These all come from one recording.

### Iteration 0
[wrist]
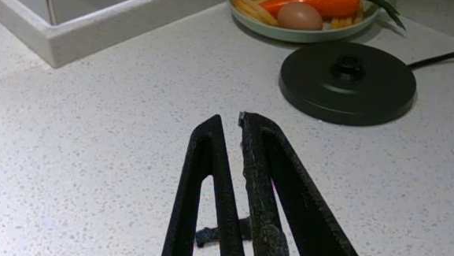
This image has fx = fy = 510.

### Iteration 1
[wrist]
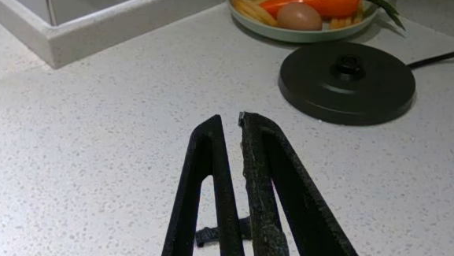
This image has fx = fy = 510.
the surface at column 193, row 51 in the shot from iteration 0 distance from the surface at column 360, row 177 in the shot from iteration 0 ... 10.4 inches
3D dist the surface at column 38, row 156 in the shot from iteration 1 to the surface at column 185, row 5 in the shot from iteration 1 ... 12.0 inches
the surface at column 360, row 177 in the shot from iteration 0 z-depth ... 17.4 inches
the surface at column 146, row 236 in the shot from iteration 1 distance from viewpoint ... 15.3 inches
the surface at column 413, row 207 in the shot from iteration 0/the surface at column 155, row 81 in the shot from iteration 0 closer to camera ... the surface at column 413, row 207 in the shot from iteration 0
